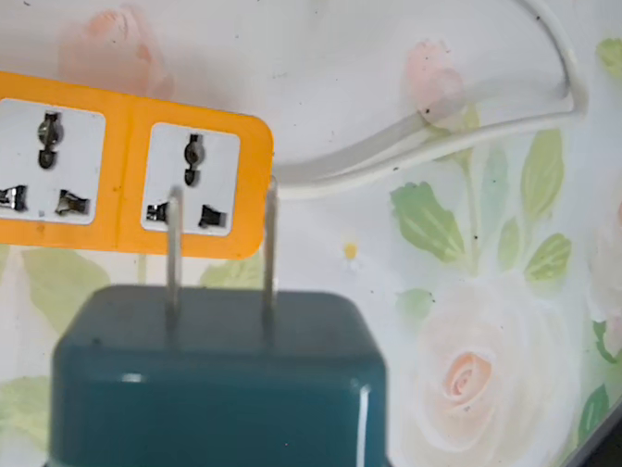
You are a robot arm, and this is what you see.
the surface at column 488, row 150 / the surface at column 516, row 183 distance (centimetres): 2.6
range offset the surface at column 516, row 183 behind the surface at column 48, row 282 (centimetres): 13.3
the surface at column 602, row 395 depth from viewpoint (centimetres): 40.6
greater camera distance (the surface at column 488, row 150, the surface at column 20, row 424): surface at column 488, row 150
the surface at column 212, row 17–the surface at column 48, row 282 distance (centimetres): 11.7
spatial distance the surface at column 20, row 424 to the surface at column 602, row 395 (centimetres): 32.7
the surface at column 298, row 66 depth (from camera) (centimetres): 27.0
camera depth of the surface at column 212, row 17 (centimetres): 24.5
